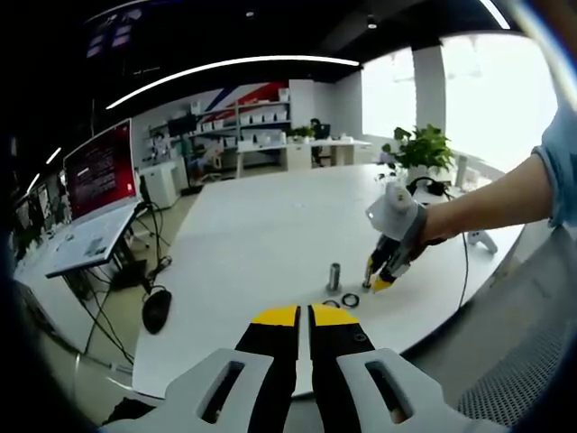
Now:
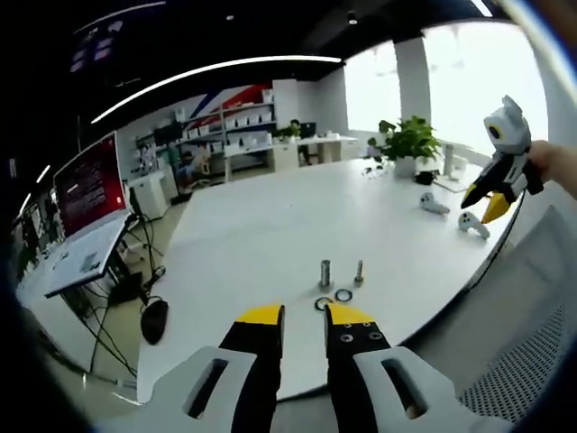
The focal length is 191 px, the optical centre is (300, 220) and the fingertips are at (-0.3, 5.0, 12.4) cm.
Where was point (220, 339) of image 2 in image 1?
[235, 340]
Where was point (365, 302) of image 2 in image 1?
[370, 309]
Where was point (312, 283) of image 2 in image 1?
[320, 285]
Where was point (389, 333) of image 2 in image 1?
[390, 341]
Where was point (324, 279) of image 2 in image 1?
[332, 282]
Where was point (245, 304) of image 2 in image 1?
[254, 303]
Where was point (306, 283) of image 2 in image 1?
[313, 285]
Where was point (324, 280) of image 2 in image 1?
[332, 283]
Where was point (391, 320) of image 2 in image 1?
[395, 329]
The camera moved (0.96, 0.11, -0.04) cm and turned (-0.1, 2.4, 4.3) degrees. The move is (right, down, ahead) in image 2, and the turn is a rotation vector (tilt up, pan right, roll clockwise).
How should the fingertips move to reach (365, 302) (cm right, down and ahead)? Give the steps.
In image 1: (370, 309)
Lens distortion: too large to triangulate
Depth by eye ≈ 31.7 cm
Right of the camera ≈ 12.0 cm
Down from the camera ≈ 15.3 cm
Offset = (right, down, depth) - fingertips = (12.0, 15.3, 31.7) - (-0.3, 5.0, 12.4) = (12.3, 10.3, 19.3) cm
Between the fingers? no
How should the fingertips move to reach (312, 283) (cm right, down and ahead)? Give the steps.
In image 1: (320, 285)
Lens distortion: small
Without the rotation = (320, 285) rotated by (0.1, -2.4, -4.3) degrees = (317, 283)
Parallax in x = 317 - 312 = 5 px, too small to triangulate
Depth by eye ≈ 37.7 cm
Right of the camera ≈ 2.4 cm
Down from the camera ≈ 13.0 cm
Offset = (right, down, depth) - fingertips = (2.4, 13.0, 37.7) - (-0.3, 5.0, 12.4) = (2.7, 8.0, 25.3) cm
Between the fingers? no
